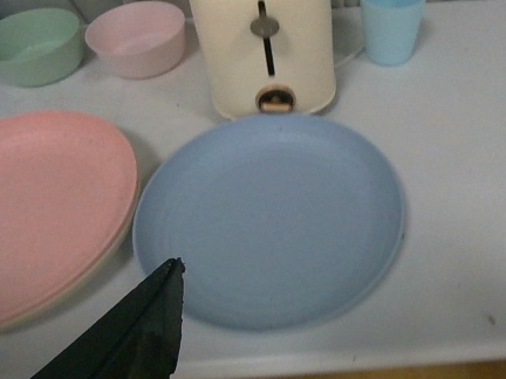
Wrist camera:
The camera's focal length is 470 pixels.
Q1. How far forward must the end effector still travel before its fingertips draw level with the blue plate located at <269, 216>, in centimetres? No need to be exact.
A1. roughly 26 centimetres

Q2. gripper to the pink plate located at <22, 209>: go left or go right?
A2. left

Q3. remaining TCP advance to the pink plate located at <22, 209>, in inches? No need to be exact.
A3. roughly 11 inches

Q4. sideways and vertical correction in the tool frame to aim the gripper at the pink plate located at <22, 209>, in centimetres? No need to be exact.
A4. 28 centimetres to the left, then 19 centimetres down

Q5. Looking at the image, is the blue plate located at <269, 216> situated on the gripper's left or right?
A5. left

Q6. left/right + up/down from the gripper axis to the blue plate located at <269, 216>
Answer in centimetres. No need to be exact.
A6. 5 centimetres to the left, then 18 centimetres down

